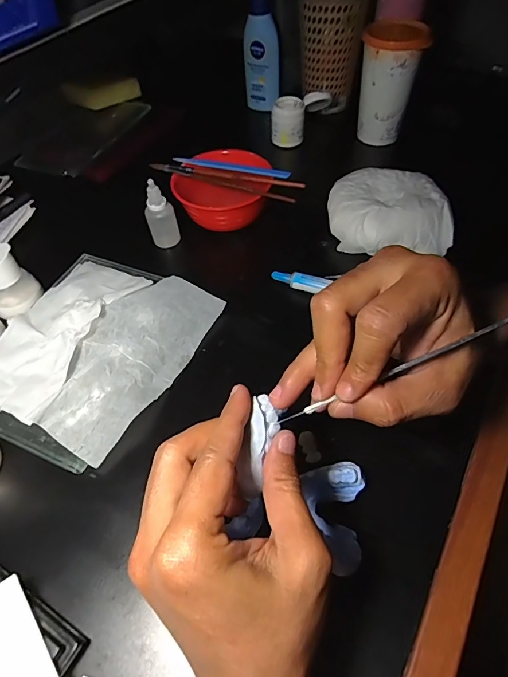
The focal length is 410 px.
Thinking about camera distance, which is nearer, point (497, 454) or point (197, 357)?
point (497, 454)

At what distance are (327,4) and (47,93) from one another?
40.5 cm

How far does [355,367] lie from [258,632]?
0.399ft

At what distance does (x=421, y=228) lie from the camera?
1.352 feet

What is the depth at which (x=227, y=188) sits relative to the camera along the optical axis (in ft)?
1.440

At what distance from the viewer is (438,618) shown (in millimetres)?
246

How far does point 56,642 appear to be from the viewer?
0.777 feet

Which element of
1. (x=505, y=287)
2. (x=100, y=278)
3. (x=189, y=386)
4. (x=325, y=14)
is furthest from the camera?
(x=325, y=14)

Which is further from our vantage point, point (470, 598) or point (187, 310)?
point (187, 310)

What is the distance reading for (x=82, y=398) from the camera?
0.337 metres

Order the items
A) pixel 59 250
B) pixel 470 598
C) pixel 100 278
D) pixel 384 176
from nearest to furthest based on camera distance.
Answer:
1. pixel 470 598
2. pixel 100 278
3. pixel 384 176
4. pixel 59 250

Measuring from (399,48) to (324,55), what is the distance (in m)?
0.128

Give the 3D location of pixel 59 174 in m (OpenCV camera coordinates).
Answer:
(-0.256, -0.216, 0.545)

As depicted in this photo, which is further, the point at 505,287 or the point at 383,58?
the point at 383,58

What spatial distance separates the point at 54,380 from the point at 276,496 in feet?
0.741

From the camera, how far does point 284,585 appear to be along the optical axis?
0.179 metres

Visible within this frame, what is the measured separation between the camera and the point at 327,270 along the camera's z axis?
1.484 feet

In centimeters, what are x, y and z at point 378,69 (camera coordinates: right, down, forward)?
(14.5, -31.6, 48.5)

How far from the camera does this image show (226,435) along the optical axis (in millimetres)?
203

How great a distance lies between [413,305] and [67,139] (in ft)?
1.927

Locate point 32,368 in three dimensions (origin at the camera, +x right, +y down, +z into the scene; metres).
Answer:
(-0.188, 0.026, 0.352)

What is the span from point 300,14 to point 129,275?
42.0cm

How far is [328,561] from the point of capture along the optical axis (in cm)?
18.7
